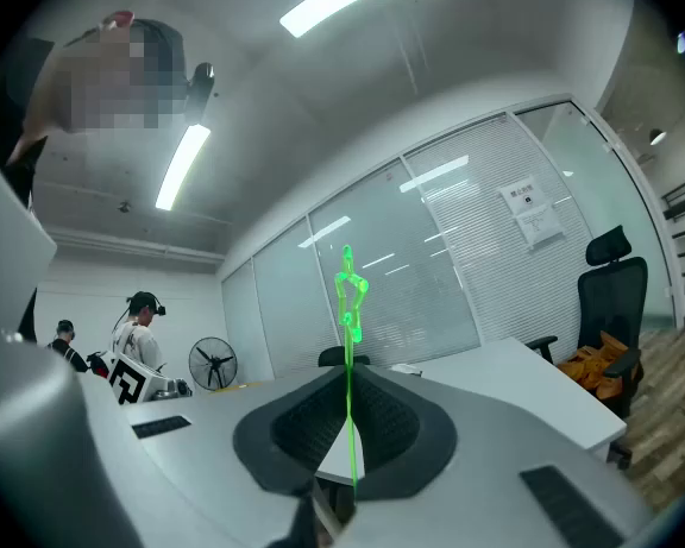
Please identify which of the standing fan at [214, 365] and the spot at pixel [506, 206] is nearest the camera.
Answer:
Of the standing fan at [214, 365] and the spot at pixel [506, 206], the one in front from the camera's view is the spot at pixel [506, 206].
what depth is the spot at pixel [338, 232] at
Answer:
The z-distance from the camera to the spot at pixel [338, 232] is 5.3 feet.
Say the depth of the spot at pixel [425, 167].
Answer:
The camera sees the spot at pixel [425, 167] at a depth of 4.1 feet.
